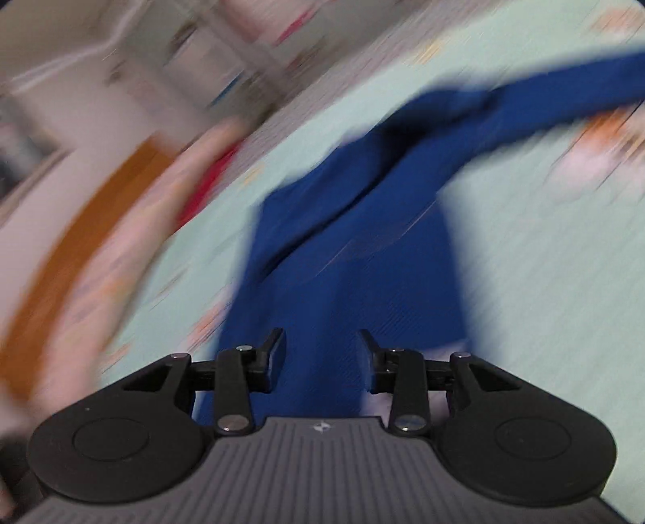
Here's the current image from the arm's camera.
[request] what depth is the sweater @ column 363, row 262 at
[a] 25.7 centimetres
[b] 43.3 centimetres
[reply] a
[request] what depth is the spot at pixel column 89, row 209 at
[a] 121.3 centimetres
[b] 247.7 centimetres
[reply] a
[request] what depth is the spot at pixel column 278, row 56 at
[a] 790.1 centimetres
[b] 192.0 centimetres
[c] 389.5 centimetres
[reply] b
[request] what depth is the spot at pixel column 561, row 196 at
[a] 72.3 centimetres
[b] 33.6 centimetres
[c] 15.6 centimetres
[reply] c
